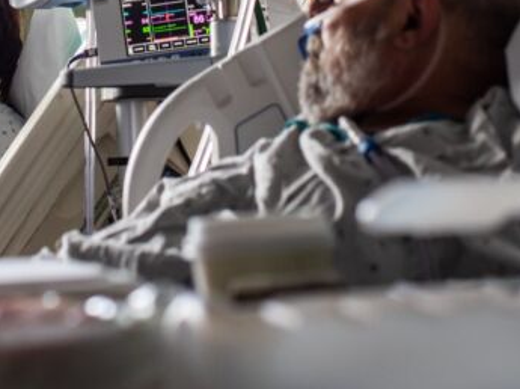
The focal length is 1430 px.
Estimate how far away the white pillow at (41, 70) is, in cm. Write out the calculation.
Edge pixels: (72, 11), (10, 99)
Real size ~ 26.7 cm
Apparent size = sqrt((72 - 10)**2 + (99 - 11)**2) = 108 px
Distance from the camera = focal length * real size / apparent size = 1430 * 26.7 / 108 = 353.5 cm
